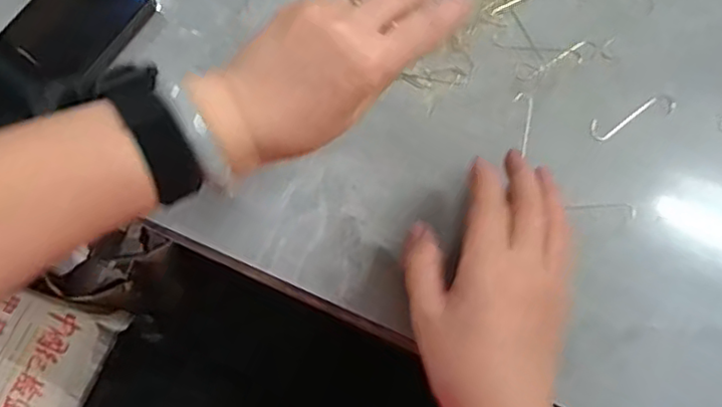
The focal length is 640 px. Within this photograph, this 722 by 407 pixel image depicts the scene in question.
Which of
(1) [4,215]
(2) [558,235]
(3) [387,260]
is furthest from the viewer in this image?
(3) [387,260]

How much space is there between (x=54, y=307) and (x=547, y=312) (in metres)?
0.538

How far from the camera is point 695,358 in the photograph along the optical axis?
0.390 meters

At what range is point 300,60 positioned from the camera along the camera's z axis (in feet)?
0.989

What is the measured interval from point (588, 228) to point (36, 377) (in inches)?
21.72

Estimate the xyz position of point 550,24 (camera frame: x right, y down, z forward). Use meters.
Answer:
(0.138, -0.130, 0.455)

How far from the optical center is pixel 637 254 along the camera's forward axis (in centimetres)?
40.5

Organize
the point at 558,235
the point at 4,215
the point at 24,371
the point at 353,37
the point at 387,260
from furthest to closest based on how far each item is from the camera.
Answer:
the point at 24,371 → the point at 387,260 → the point at 558,235 → the point at 353,37 → the point at 4,215

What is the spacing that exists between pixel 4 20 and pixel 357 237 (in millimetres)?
299

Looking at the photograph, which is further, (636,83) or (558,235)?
(636,83)

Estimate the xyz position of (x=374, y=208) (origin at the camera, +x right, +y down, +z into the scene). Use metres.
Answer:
(0.009, 0.003, 0.413)

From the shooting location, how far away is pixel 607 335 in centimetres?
39.0

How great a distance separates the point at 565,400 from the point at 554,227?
0.102 metres

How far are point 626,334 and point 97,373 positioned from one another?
51.4 centimetres

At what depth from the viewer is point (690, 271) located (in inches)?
15.78

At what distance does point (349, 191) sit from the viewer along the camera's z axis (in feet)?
1.365

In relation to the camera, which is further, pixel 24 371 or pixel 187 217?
pixel 24 371

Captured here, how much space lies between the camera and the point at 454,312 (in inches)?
13.09

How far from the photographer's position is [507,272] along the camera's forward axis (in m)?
0.333

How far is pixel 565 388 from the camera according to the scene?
0.380 m

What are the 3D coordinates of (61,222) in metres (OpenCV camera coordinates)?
(-0.131, 0.008, 0.281)

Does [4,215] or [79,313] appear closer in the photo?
[4,215]

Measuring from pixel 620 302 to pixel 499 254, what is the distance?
110mm
